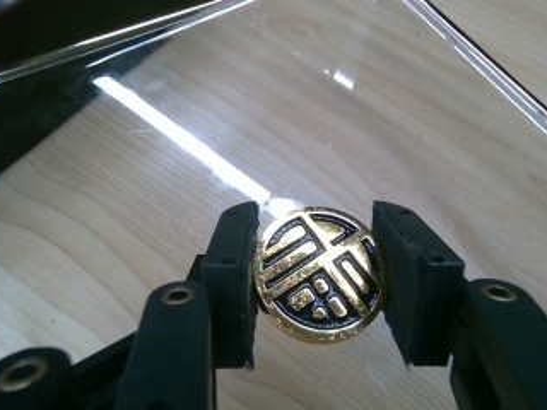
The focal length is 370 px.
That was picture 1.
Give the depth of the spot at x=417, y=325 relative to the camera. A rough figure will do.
7 cm
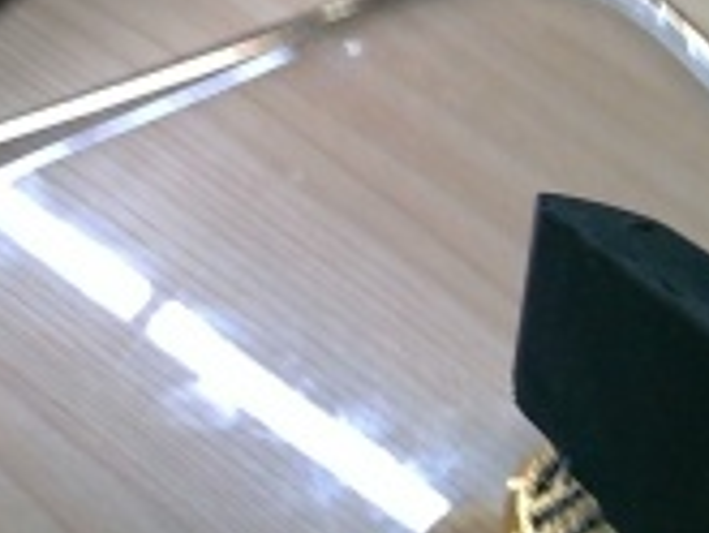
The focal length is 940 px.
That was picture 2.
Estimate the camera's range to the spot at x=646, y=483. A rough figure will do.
9 cm
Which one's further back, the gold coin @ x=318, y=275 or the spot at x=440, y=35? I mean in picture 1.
the spot at x=440, y=35
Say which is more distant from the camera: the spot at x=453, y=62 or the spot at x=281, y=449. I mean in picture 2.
the spot at x=453, y=62
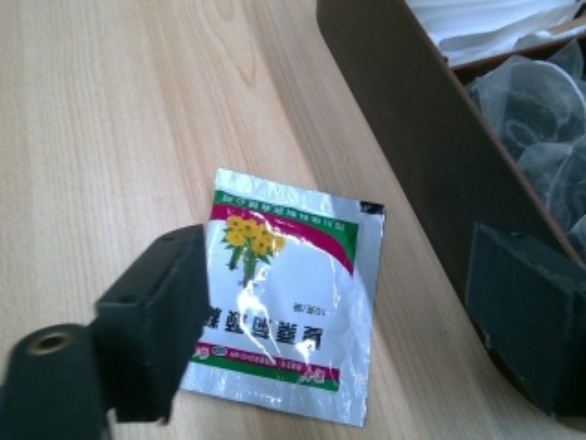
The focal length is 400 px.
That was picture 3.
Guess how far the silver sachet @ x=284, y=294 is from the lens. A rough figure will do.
15 cm
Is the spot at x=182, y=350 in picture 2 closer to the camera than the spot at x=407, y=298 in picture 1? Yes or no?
no
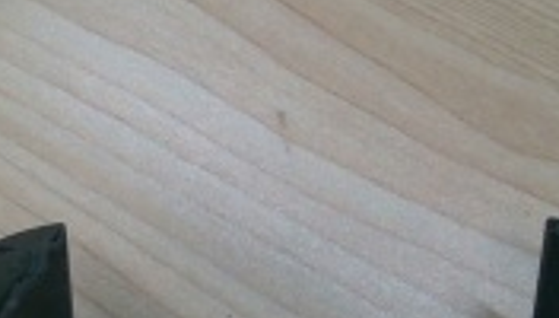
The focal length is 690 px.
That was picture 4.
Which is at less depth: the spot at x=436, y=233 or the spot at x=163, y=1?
the spot at x=436, y=233
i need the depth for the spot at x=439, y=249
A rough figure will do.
12 cm
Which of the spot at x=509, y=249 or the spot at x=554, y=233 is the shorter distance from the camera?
the spot at x=554, y=233
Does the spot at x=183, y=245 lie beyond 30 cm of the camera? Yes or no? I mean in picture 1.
no
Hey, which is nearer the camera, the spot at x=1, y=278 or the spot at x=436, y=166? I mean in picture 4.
the spot at x=1, y=278
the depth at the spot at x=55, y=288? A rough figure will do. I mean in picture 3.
15 cm
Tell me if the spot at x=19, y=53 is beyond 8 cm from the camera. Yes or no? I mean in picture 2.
yes
